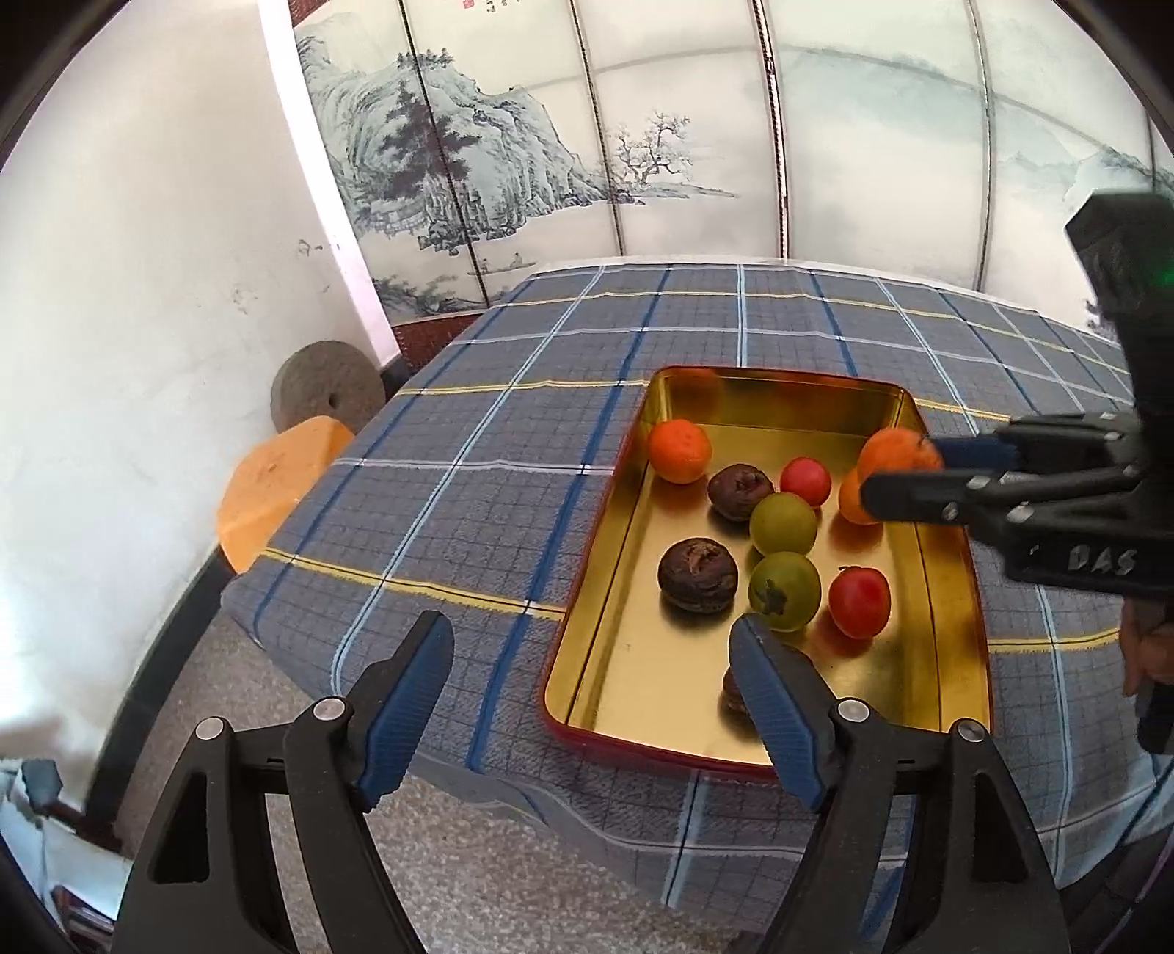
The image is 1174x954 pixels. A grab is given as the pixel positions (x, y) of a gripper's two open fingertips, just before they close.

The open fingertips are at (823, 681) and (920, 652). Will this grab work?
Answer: No

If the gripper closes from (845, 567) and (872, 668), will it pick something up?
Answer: Yes

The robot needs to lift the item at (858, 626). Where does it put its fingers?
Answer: [[806, 586], [897, 642]]

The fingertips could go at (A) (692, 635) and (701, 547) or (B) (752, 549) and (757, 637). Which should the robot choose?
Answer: A

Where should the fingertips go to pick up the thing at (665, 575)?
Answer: [[695, 651], [697, 534]]

